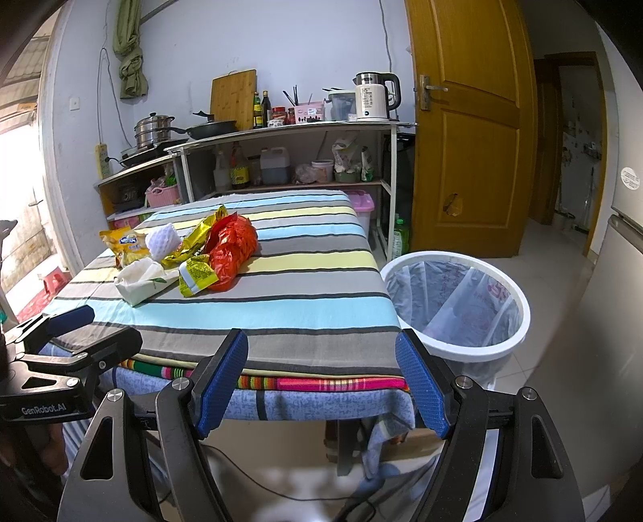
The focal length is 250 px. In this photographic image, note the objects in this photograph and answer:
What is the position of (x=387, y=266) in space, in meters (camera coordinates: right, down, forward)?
(0.107, -0.006, 0.383)

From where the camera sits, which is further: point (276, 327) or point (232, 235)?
point (232, 235)

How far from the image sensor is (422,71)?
0.784 m

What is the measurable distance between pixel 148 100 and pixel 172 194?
3.267ft

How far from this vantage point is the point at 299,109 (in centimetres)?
103.3

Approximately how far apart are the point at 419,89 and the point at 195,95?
1.363m

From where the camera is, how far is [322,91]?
3.463ft

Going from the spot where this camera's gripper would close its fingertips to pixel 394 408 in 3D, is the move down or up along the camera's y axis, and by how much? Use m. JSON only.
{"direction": "down", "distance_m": 0.074}

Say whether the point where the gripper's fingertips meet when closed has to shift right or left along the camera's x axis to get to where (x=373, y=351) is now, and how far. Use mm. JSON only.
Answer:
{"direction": "right", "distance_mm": 43}

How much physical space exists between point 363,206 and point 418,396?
3.675ft

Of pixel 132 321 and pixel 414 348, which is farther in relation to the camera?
pixel 132 321

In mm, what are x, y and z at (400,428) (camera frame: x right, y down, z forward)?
(67, 133, 169)

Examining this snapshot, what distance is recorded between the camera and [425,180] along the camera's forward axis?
1076 millimetres

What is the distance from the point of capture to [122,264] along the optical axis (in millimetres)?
303

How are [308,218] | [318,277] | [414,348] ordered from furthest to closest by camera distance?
1. [308,218]
2. [318,277]
3. [414,348]

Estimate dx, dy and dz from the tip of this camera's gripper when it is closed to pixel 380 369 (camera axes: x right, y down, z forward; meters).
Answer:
(0.044, 0.038, 0.042)

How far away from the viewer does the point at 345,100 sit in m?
1.024

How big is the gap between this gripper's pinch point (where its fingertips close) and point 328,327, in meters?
0.091

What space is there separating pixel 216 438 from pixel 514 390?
0.945 m

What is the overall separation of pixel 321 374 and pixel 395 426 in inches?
3.34

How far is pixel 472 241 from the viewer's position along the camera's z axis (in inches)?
48.15

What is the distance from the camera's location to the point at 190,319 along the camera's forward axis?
23.1 cm

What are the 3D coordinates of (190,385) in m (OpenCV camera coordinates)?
(-0.045, 0.040, 0.071)

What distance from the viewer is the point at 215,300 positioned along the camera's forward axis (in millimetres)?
260

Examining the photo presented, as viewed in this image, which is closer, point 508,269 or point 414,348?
point 414,348

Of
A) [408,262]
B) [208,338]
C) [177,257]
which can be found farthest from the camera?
[408,262]

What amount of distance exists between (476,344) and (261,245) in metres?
0.419
